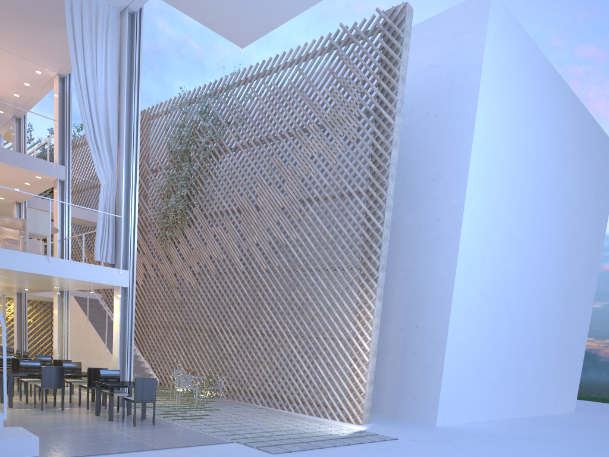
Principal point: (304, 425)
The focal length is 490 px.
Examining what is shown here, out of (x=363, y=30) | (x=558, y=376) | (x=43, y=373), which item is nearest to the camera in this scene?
(x=43, y=373)

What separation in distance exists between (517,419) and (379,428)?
312 centimetres

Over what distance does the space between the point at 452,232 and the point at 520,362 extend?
255cm

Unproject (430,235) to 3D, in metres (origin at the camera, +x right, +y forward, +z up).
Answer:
(1.48, 5.74, 2.22)

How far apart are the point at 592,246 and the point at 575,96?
2441 millimetres

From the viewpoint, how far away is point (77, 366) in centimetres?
531

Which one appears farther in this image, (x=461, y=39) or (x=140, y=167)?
(x=140, y=167)

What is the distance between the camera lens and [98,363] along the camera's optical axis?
7709 millimetres

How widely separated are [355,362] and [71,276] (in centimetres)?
295

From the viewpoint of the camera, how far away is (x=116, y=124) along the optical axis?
4.72 m

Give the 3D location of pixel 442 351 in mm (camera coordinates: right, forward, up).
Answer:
(1605, 5704, 862)

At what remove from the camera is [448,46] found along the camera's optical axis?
5456 millimetres

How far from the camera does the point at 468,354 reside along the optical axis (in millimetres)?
6065

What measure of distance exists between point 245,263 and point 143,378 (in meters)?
2.80

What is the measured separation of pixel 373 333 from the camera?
528cm

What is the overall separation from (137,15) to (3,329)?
362 centimetres

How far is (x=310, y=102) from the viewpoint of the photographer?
546 cm

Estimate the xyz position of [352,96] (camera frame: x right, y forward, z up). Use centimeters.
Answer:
(51, 511, 343)

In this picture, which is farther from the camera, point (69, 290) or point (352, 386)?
point (69, 290)

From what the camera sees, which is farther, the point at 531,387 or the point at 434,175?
the point at 531,387

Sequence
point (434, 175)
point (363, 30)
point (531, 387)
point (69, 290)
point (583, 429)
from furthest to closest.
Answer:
point (531, 387)
point (583, 429)
point (69, 290)
point (434, 175)
point (363, 30)

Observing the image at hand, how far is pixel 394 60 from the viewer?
4.86m

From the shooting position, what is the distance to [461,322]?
229 inches
